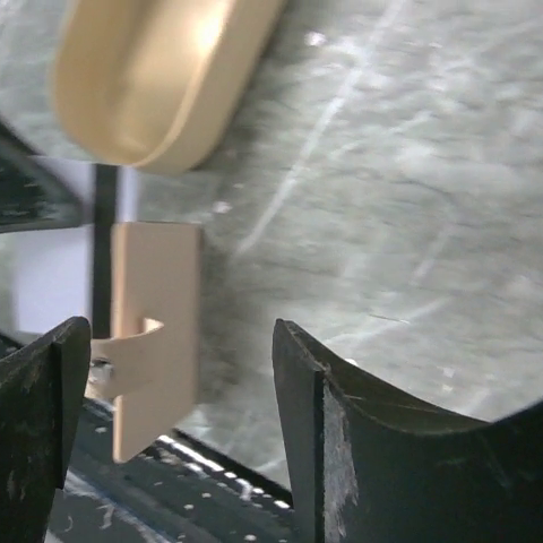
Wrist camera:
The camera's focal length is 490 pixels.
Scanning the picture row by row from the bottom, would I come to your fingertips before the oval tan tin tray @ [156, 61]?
Yes.
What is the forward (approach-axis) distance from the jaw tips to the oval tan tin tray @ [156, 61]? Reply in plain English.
Roughly 19.5 cm ahead of the tips.
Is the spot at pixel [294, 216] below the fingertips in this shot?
No.
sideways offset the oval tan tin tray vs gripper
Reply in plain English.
Looks like 2.0 cm left.
